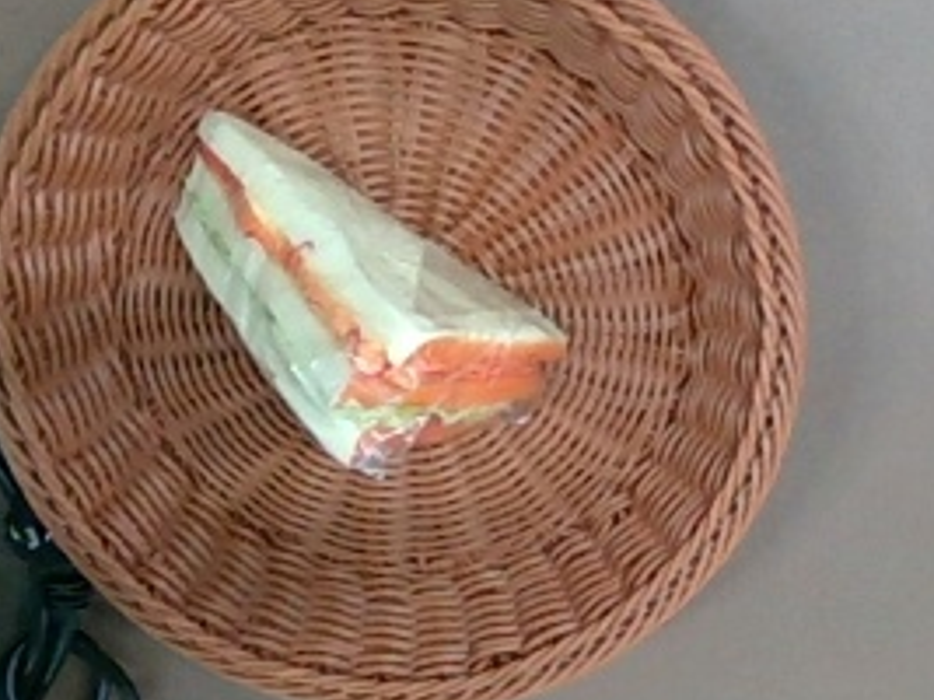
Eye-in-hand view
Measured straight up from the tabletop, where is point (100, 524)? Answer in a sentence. It's 1.9 inches up.
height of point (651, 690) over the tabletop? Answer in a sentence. It's 0.0 inches up.
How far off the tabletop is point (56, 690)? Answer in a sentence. It's 0.0 inches up.
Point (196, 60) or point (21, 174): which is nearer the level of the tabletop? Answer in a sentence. It's point (196, 60).
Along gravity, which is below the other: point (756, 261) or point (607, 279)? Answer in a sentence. Point (607, 279) is lower.
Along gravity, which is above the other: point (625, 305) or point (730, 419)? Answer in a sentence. It's point (730, 419).
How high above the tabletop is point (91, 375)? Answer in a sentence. It's 1.0 inches up.
